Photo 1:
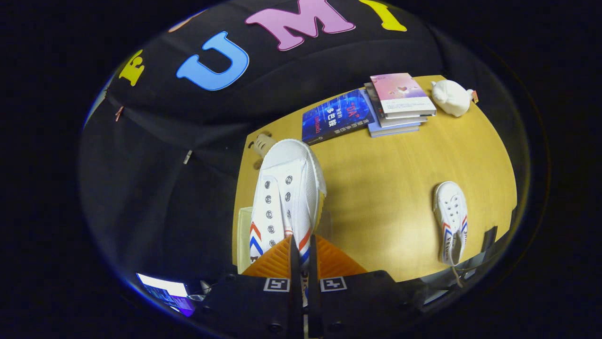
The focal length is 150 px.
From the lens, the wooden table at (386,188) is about 14.1 inches away.
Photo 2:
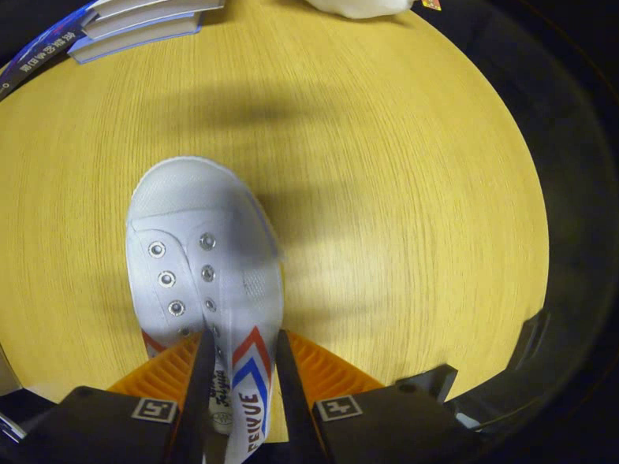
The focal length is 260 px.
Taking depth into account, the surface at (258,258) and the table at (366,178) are 3.9 inches apart.
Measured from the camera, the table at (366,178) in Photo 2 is 6.8 inches away.
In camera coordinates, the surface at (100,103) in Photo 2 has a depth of 6.0 inches.
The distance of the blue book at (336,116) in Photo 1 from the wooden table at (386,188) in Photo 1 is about 12.1 inches.
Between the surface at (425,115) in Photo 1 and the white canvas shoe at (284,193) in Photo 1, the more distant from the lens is the surface at (425,115) in Photo 1.
